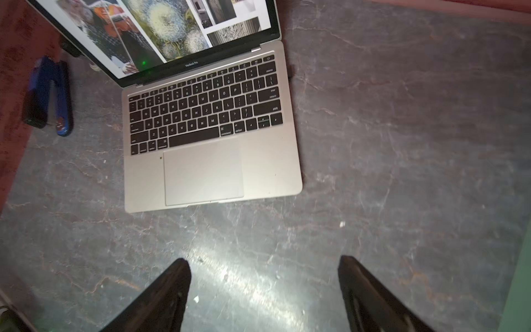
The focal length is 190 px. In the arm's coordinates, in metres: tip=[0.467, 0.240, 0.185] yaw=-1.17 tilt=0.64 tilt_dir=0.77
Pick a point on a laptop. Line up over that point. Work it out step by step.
Laptop: pixel (194, 58)
Going straight down, the gripper lands at: (295, 218)
Gap right in the picture ≈ -0.159 m
Gap up in the picture ≈ 0.237 m
Picture right, in the arm's axes = (cos(yaw), sin(yaw)) = (cos(-1.17), sin(-1.17)) = (0.390, -0.921)
Picture up, in the arm's axes = (-sin(yaw), cos(yaw)) = (0.921, 0.390)
Move = gap right · picture right + gap up · picture up = -0.159 · (0.390, -0.921) + 0.237 · (0.921, 0.390) = (0.156, 0.239) m
Goal = tip + move = (0.467, 0.240) + (0.156, 0.239) = (0.623, 0.479) m
Length of the move = √(0.156² + 0.239²) = 0.285 m
Already lined up (within 0.02 m)? 0.285 ≥ 0.02, so no
